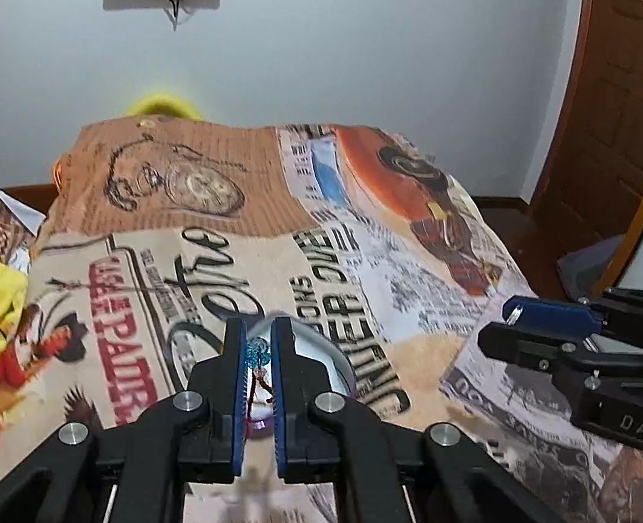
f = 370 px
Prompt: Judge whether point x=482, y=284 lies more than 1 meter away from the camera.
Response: no

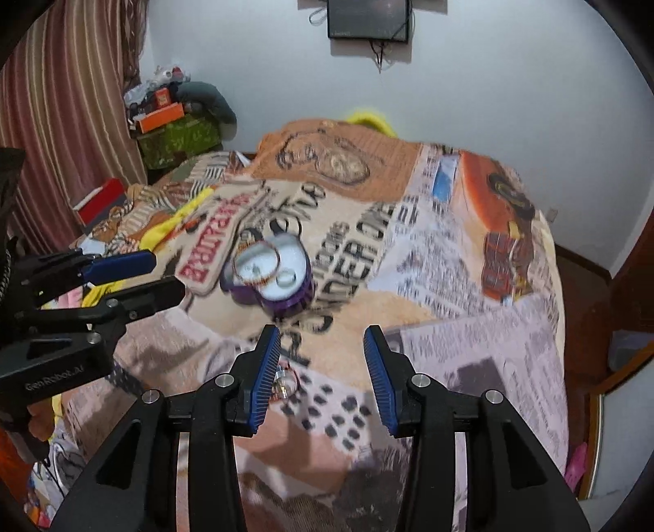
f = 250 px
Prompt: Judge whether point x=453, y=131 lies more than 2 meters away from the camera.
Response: no

